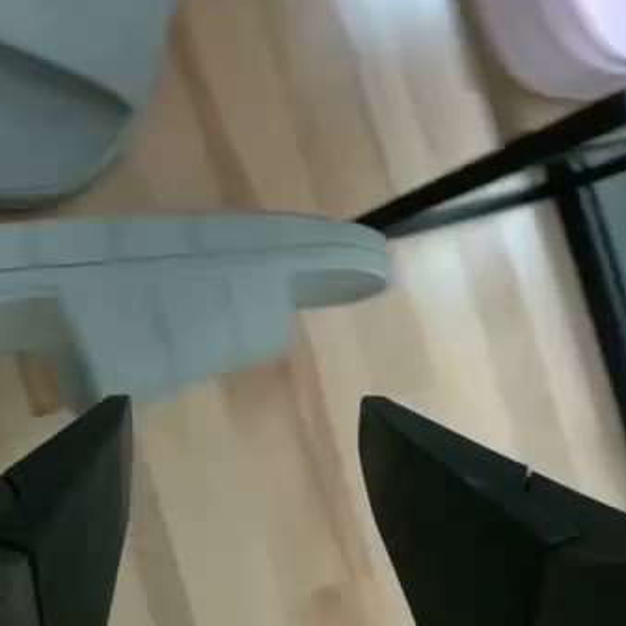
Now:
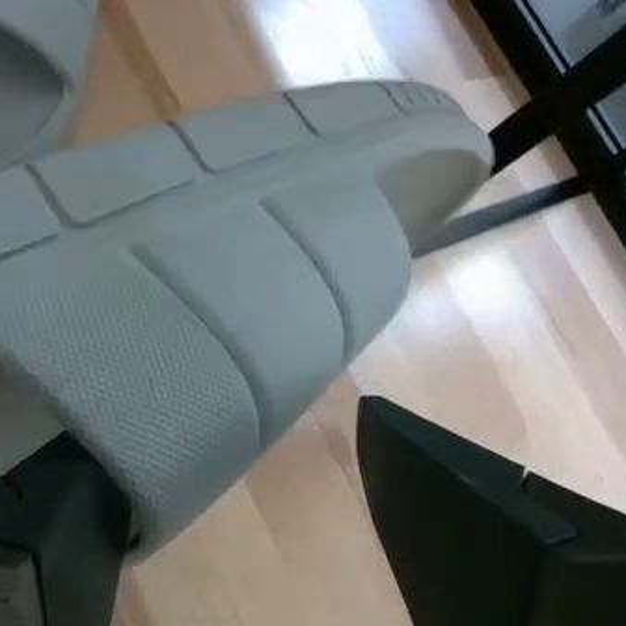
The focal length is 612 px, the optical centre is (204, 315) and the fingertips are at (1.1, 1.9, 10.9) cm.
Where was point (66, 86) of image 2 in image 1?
[130, 113]
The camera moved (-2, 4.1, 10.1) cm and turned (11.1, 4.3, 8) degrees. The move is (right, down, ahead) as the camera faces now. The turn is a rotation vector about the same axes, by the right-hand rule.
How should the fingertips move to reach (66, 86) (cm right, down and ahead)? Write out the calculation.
In image 1: (130, 113)
Lens distortion: small
Corrected for the turn = (130, 113) rotated by (-11.1, -4.3, -8) degrees = (68, 251)
Shift in y = 251 - 86 = 165 px
Pixels from centre = 251 - 315 = -64 px
Depth = (focal length * move down - pixels from centre * move ahead) / shift = (612 * 4.1 - (-64) * 10.1) / 165 = (2509.2 - (-646.4)) / 165 = 3155.6 / 165 = 19.1 cm
Right of the camera = (x - centre x) * depth / focal length = (66 - 204) * 19.1 / 612 = -4.3 cm
Down from the camera = (y - centre y) * depth / focal length = (86 - 315) * 19.1 / 612 = -7.1 cm
From the fingertips = (right, down, depth) - fingertips = (-4.3, -7.1, 19.1) - (1.1, 1.9, 10.9) = (-5.4, -9.0, 8.2) cm
Between the fingers? no
